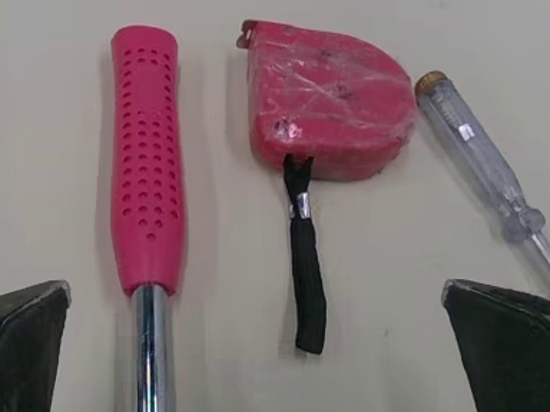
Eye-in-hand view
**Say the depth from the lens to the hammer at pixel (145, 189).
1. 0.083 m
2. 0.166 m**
2

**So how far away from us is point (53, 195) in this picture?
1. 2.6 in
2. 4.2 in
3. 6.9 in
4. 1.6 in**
3

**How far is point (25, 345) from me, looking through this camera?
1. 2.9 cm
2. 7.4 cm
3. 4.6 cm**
2

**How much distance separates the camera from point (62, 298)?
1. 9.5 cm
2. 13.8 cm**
1

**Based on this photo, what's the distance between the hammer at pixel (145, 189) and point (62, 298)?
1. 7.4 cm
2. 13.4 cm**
1

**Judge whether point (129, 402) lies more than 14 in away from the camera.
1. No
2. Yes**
1

